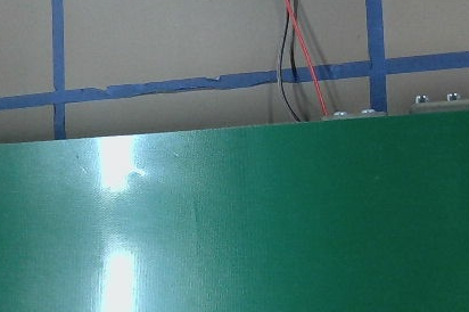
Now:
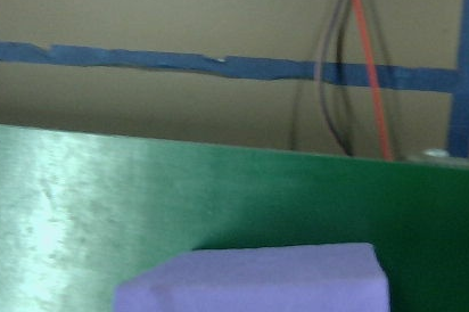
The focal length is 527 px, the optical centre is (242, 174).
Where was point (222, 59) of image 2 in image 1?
[217, 78]
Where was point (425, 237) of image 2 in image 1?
[335, 163]
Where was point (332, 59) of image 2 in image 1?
[289, 66]
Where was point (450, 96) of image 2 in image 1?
[368, 78]
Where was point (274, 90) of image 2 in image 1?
[254, 93]
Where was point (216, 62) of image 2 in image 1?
[214, 80]
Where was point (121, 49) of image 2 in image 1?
[151, 82]
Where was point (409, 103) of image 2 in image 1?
[342, 87]
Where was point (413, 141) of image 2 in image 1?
[348, 112]
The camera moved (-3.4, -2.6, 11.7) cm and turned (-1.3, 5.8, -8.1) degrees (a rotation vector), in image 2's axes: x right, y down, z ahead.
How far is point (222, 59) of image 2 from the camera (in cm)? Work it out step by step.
In image 1: (217, 78)
Lens distortion: small
With the camera's turn undone = (217, 78) rotated by (1.3, -5.8, 8.1) degrees = (178, 58)
Parallax in x = 178 - 222 = -44 px
Pixels from centre = 178 - 242 = -64 px
Depth = (focal length * move right - pixels from centre * move ahead) / parallax = (527 * (-3.4) - (-64) * 11.7) / (-44) = (-1791.8 - (-748.8)) / (-44) = -1043 / (-44) = 23.7 cm
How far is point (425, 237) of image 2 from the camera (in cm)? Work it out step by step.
In image 1: (335, 163)
Lens distortion: small
With the camera's turn undone = (335, 163) rotated by (1.3, -5.8, 8.1) degrees = (282, 161)
Parallax in x = 282 - 425 = -143 px
Pixels from centre = 282 - 242 = 40 px
Depth = (focal length * move right - pixels from centre * move ahead) / parallax = (527 * (-3.4) - 40 * 11.7) / (-143) = (-1791.8 - 468) / (-143) = -2259.8 / (-143) = 15.8 cm
